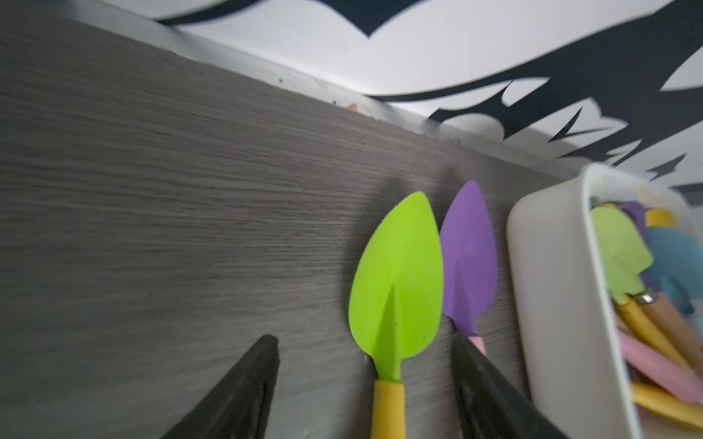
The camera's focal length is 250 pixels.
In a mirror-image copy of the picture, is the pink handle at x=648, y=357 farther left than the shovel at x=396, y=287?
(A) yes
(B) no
(A)
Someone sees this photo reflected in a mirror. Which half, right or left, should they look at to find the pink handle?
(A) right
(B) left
(B)
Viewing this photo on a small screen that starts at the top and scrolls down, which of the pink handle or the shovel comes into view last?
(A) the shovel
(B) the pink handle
(B)
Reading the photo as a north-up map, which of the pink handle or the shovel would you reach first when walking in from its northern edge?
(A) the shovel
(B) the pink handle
(A)
